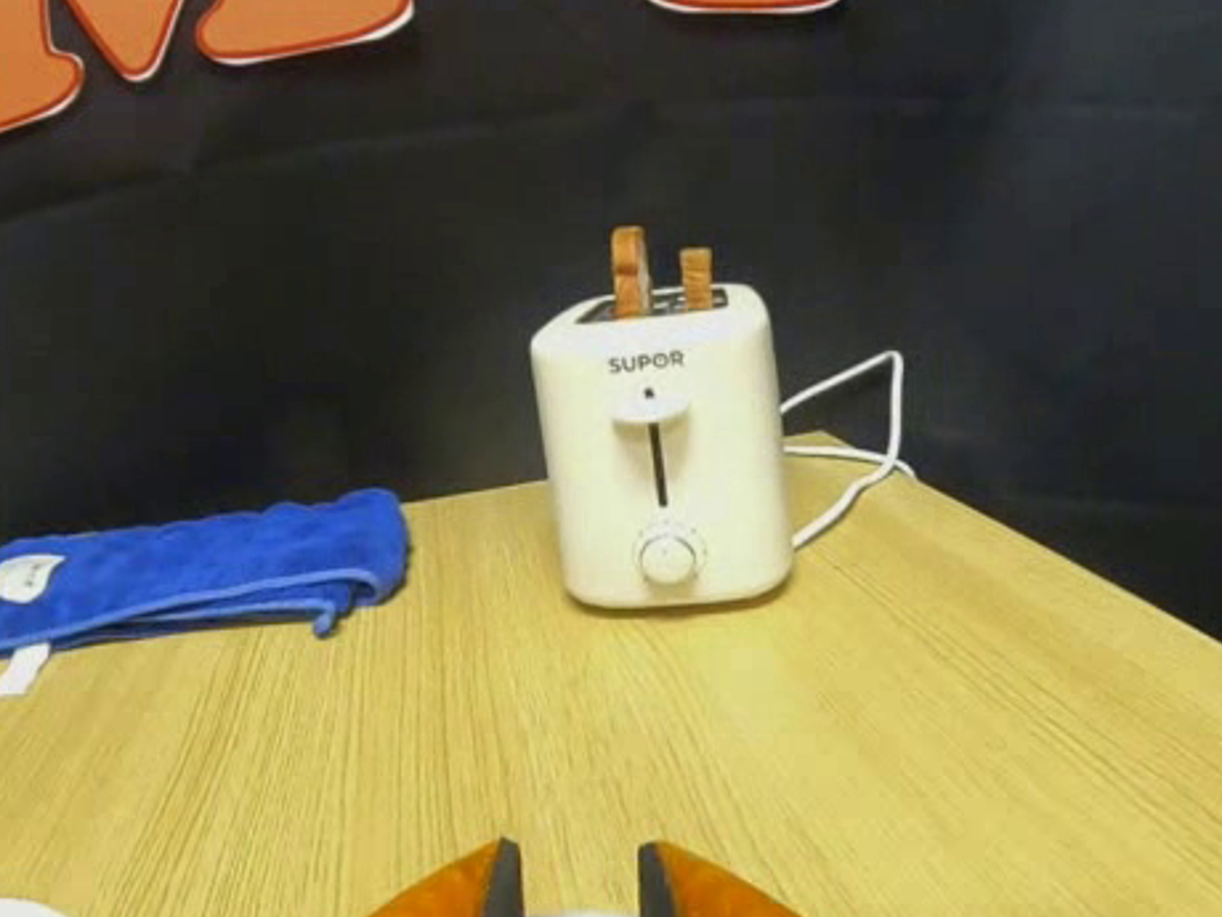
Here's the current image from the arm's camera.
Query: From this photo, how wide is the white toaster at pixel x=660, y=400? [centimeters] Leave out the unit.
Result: 11.8
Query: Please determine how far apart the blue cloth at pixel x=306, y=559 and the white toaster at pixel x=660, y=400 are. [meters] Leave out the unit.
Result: 0.272
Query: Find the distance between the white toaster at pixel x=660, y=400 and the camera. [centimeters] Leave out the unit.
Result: 39.7
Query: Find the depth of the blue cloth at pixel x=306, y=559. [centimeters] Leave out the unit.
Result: 53.4
